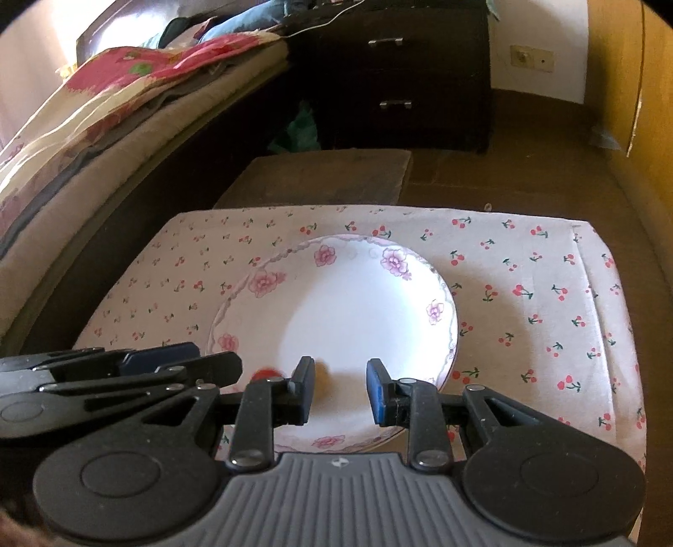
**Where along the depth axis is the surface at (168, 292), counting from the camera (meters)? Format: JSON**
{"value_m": 0.329}

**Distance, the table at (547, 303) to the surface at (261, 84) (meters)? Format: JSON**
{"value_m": 0.785}

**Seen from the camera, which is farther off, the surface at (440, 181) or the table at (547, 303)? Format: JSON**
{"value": "surface at (440, 181)"}

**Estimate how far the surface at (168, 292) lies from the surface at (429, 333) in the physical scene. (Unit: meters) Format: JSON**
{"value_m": 0.291}

